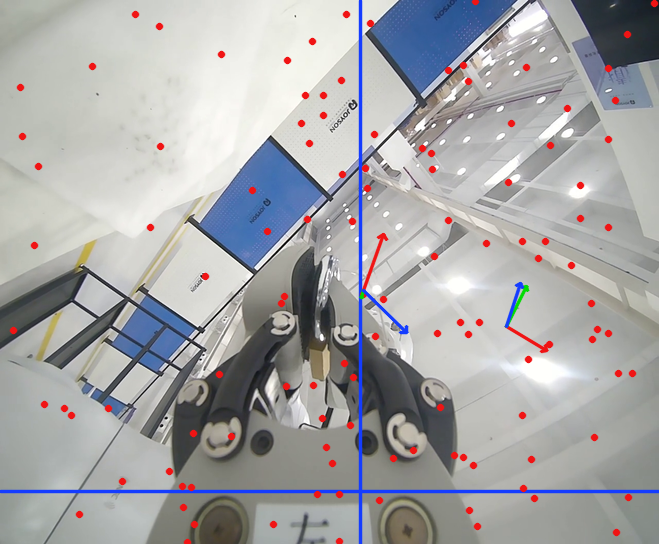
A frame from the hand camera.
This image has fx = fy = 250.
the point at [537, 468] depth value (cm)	516
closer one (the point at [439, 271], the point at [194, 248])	point at [194, 248]
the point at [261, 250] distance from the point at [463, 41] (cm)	326
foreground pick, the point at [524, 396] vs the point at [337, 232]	point at [524, 396]
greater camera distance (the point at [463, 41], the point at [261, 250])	point at [261, 250]
